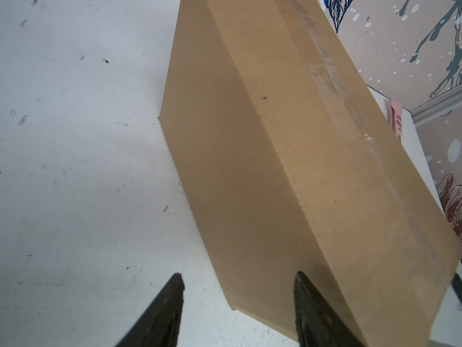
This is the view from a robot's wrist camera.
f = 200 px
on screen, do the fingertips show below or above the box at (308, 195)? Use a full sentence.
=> The fingertips appear below the box at (308, 195) in the image.
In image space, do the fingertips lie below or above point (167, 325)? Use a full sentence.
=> In the photo, the fingertips are above point (167, 325).
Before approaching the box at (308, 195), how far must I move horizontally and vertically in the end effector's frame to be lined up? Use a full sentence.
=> Move the gripper 3.6 centimeters to the right and 3.4 centimeters up.
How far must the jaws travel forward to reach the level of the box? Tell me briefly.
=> About 1.9 centimeters.
